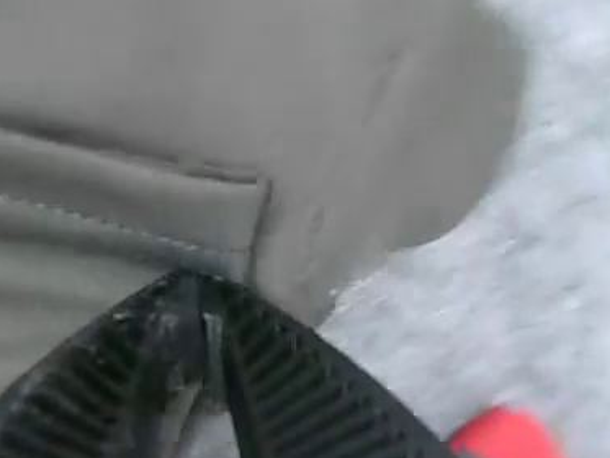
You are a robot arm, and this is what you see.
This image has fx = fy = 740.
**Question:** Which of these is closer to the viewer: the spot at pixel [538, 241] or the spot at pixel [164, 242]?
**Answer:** the spot at pixel [164, 242]

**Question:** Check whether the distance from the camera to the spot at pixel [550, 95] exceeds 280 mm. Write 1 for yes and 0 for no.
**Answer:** 0

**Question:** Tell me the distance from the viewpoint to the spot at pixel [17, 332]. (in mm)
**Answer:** ~128 mm

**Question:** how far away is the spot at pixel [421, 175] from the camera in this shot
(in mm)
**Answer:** ~140 mm

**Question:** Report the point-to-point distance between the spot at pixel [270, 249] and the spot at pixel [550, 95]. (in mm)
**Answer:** ~63 mm

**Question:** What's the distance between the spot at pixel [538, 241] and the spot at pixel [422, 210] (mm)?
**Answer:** ~30 mm

